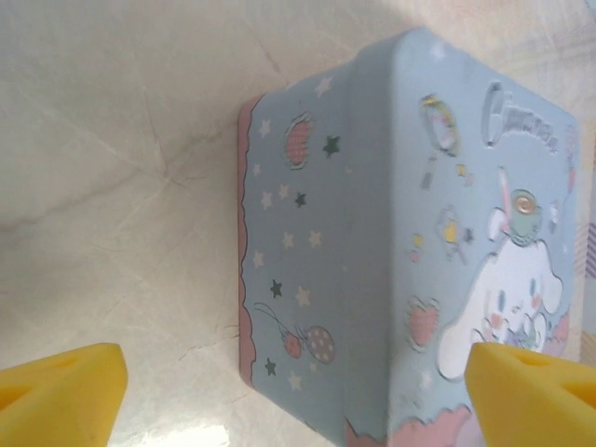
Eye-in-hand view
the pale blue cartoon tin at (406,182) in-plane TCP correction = 1.1 inches to the right and 1.6 inches up
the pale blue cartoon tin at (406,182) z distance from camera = 3.7 inches
